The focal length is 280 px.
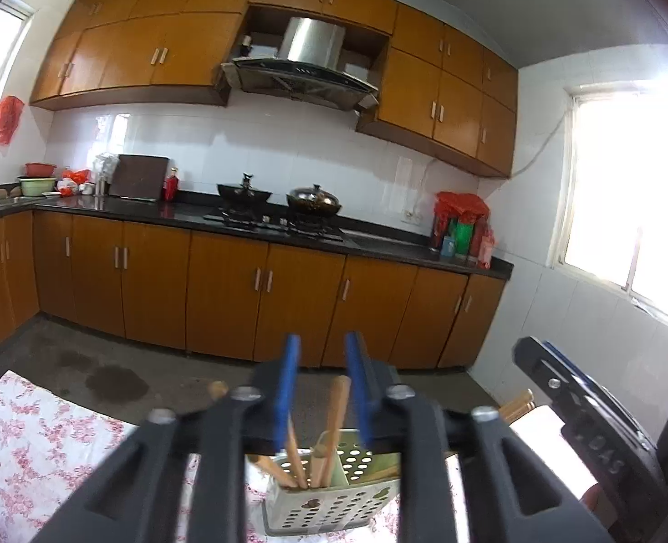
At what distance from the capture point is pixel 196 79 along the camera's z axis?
3.633 ft

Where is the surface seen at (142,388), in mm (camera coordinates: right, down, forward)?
(-903, 561, 1016)

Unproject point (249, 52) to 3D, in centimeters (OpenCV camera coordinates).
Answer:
(-55.2, -148.6, 139.6)

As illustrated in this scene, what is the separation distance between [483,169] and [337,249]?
4.299 ft

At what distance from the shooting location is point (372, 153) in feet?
5.933

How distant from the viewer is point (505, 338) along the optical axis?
1.596m

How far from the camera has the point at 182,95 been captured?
1268mm

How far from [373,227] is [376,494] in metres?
1.829

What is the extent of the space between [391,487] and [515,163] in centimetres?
216.8

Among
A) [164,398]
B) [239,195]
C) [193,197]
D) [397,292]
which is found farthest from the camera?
[193,197]

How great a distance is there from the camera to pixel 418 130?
4.781 ft

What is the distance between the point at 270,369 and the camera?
0.293ft

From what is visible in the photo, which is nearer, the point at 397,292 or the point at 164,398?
the point at 164,398

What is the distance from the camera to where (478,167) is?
1736mm

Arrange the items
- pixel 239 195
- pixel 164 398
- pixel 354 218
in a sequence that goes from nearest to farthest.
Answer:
pixel 164 398 → pixel 239 195 → pixel 354 218

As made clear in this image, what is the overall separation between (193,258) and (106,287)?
1.850 feet

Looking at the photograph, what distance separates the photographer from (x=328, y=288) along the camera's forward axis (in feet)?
4.560

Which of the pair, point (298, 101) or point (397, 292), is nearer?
point (397, 292)

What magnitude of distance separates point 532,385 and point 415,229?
138.3 cm

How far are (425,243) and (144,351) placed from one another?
6.657 feet

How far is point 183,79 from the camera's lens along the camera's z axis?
1086 millimetres

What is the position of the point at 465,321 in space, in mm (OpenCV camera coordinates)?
(856, 321, 1656)

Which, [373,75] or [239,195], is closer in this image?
[239,195]
